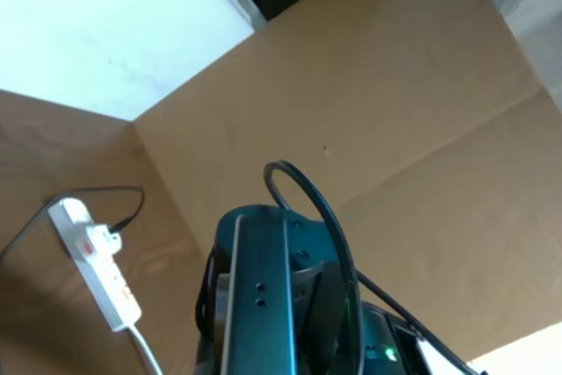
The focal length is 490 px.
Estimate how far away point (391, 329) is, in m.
0.319
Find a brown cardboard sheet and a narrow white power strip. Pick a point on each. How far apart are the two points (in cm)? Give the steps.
Brown cardboard sheet: at (382, 90), depth ≈ 94.2 cm
Narrow white power strip: at (91, 241), depth ≈ 66.4 cm
Offset in the image plane ≈ 54.7 cm
Depth offset = 94.2 - 66.4 = 27.8 cm
Total distance = √(offset in the image plane² + depth offset²) = √(54.7² + 27.8²) = 61.4 cm
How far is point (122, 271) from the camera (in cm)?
79.0
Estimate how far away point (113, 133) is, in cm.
101.2
